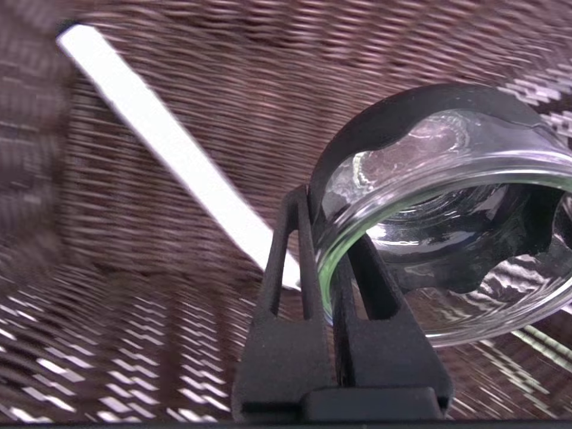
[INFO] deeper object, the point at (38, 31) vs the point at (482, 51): The point at (482, 51).
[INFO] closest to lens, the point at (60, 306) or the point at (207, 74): The point at (60, 306).
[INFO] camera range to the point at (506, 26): 175mm.
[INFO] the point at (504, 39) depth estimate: 184mm.
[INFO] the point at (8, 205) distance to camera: 142mm.
